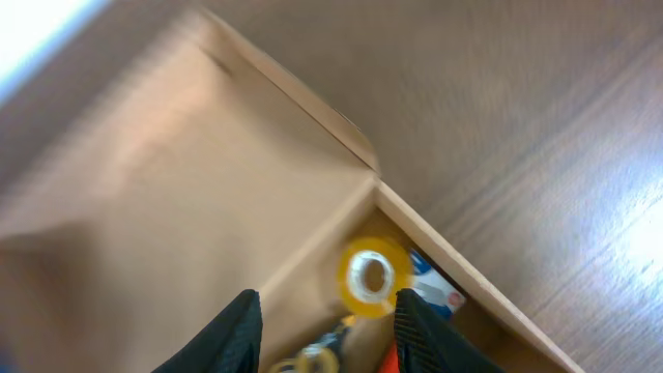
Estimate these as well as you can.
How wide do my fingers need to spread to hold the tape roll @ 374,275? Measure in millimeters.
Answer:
Just about 53 millimeters.
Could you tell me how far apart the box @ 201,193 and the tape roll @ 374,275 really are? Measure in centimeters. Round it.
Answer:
Looks like 13 centimeters.
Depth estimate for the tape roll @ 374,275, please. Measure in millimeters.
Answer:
It's 248 millimeters away.
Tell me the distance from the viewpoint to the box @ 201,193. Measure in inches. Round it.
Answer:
Looks like 8 inches.
